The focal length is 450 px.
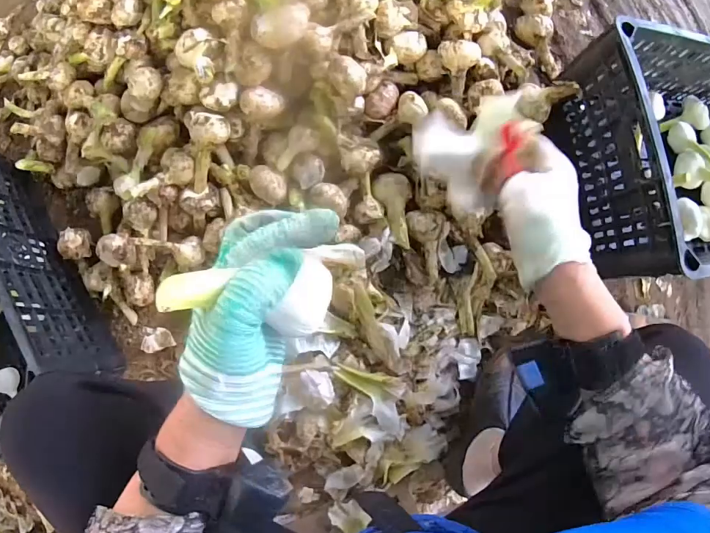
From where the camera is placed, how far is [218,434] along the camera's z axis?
25.0 cm

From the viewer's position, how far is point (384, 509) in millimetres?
394

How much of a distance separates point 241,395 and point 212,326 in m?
0.04

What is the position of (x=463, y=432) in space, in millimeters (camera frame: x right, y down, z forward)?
(171, 247, 644)

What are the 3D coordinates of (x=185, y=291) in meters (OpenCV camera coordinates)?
(-0.087, 0.012, 0.220)

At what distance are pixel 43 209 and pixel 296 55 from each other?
475 mm

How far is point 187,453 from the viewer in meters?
0.23

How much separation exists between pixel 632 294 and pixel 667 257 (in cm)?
23.1

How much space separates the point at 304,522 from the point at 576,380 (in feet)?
1.59

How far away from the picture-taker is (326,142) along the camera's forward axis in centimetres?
58.0

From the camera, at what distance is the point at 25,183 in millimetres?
608

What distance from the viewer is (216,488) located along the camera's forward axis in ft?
0.78

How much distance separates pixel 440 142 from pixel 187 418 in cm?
27.3

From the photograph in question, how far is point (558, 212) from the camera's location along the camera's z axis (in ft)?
0.93

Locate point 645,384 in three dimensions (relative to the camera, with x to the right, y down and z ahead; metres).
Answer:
(0.201, 0.071, 0.254)

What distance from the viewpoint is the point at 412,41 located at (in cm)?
56.9

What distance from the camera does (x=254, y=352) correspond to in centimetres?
23.2

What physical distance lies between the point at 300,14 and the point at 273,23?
34 millimetres
